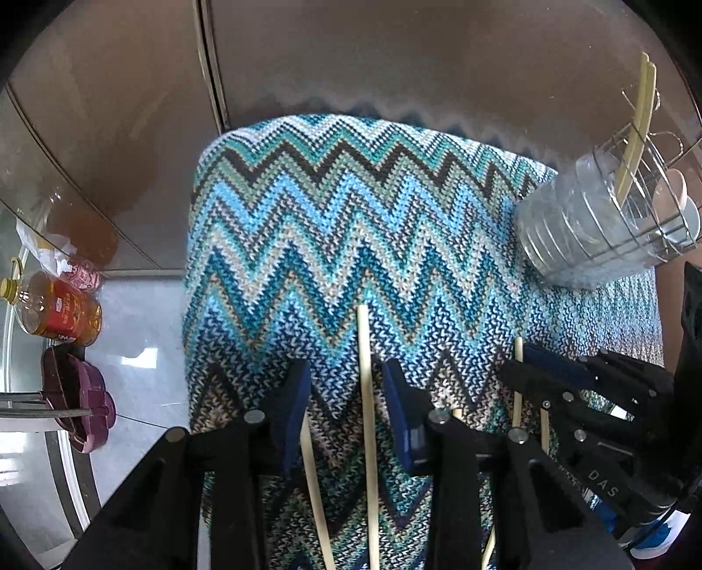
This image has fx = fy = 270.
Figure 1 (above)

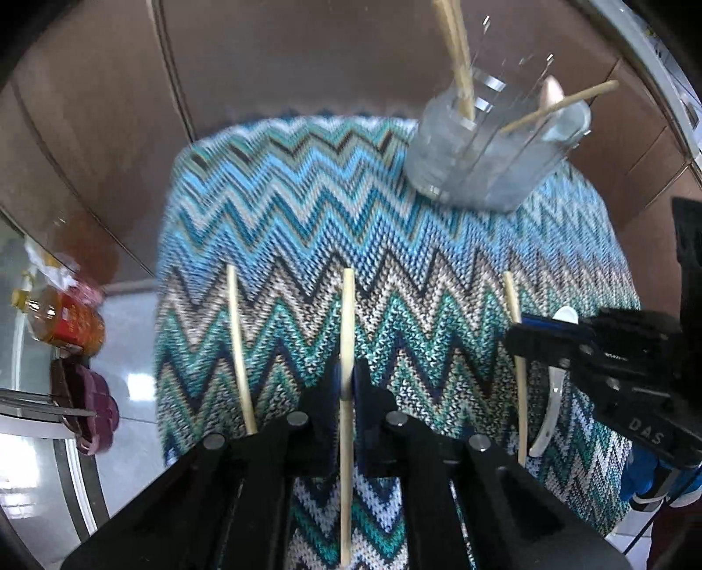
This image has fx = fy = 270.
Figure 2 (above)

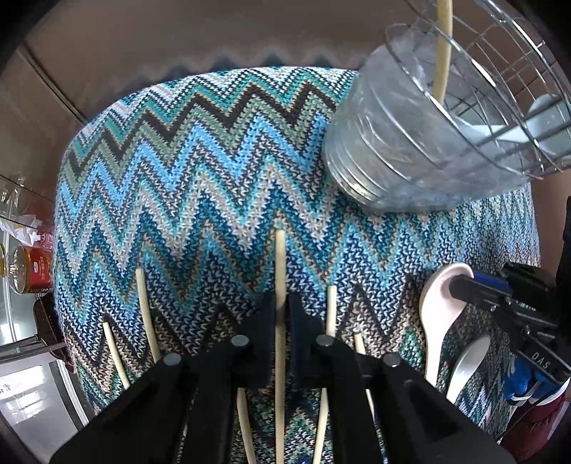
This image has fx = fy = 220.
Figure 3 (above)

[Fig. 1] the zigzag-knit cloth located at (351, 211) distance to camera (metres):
0.162
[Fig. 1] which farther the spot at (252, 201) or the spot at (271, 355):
spot at (252, 201)
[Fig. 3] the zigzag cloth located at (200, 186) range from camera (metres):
0.127
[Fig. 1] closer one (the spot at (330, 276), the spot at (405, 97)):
spot at (330, 276)
